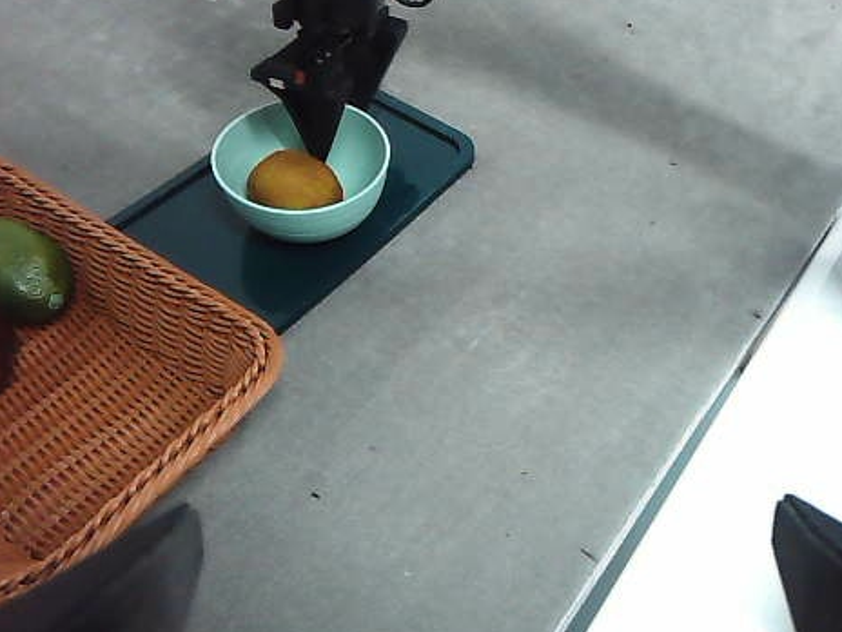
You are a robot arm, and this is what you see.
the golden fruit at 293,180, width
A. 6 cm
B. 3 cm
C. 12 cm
A
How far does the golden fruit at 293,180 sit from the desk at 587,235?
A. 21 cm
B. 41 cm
A
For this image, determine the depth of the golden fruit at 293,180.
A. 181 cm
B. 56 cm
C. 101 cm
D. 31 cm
B
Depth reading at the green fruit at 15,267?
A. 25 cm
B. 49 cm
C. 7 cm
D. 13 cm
B
